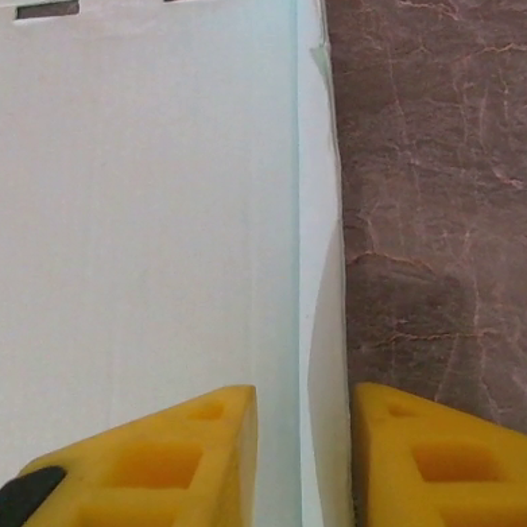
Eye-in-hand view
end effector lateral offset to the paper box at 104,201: 0.050 m left
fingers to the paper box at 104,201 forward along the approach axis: 0.049 m
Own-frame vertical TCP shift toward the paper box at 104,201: up
